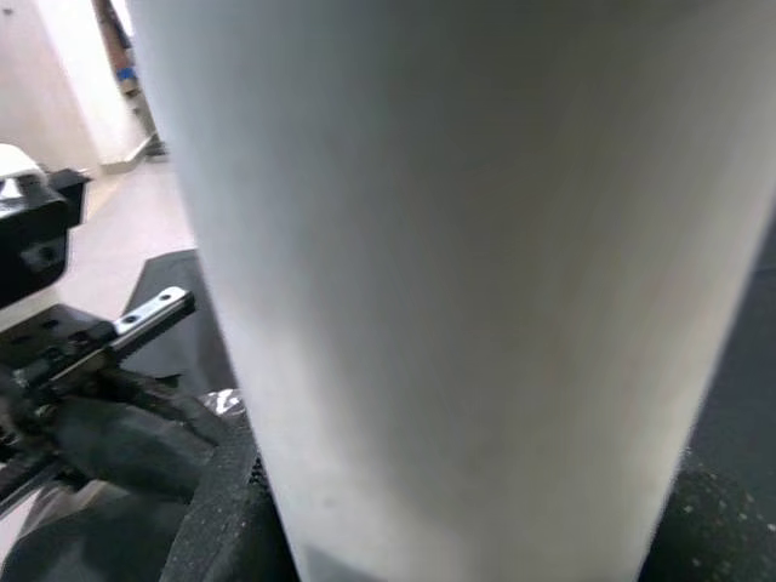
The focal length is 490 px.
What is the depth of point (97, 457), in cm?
15.1
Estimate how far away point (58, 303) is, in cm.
16.7
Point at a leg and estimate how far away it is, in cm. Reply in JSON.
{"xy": [461, 279], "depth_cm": 4.4}
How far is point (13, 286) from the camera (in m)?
0.15
